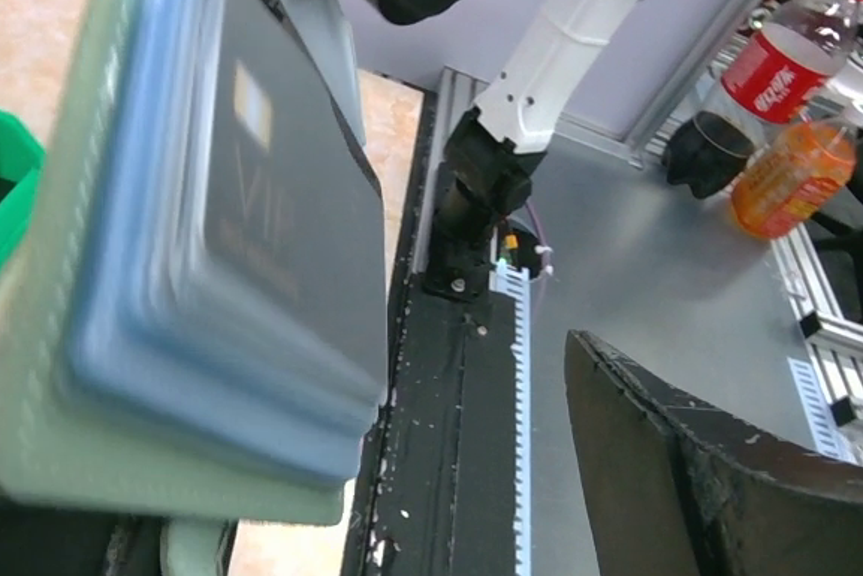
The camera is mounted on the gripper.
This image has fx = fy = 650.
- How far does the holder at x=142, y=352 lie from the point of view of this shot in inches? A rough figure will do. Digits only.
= 2
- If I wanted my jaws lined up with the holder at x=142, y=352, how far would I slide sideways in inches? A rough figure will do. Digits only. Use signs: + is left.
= +1
